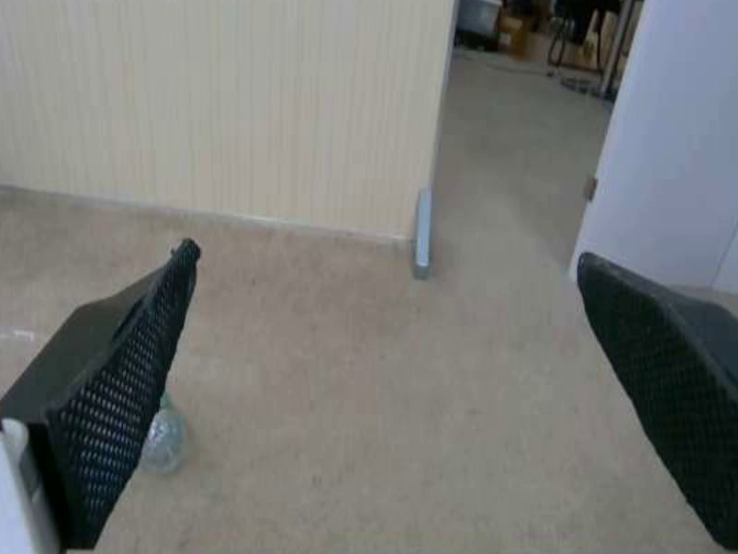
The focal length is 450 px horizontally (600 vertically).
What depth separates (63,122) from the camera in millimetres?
1020

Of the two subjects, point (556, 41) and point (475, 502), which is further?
point (556, 41)

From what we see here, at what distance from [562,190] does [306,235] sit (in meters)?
0.966

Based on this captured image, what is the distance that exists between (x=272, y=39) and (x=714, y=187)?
1.034 m

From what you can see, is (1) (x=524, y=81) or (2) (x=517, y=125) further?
(1) (x=524, y=81)

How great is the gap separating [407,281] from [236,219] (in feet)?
1.441

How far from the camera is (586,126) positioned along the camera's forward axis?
2314mm

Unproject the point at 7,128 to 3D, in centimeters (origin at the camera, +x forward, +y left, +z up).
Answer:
(102.3, 84.8, 26.2)

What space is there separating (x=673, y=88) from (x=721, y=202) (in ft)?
0.904

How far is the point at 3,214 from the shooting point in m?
0.990

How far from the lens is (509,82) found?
2.879m

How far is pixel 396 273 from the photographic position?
1.024 meters

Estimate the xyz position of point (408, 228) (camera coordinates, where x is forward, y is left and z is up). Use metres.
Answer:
(1.121, -0.099, 0.090)

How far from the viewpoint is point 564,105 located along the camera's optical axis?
2623mm

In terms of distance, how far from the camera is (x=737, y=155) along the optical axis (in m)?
1.024

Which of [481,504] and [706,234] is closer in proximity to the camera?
[481,504]

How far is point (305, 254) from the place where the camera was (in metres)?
1.023

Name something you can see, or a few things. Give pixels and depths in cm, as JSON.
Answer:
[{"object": "bottle", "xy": [162, 435], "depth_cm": 57.1}]
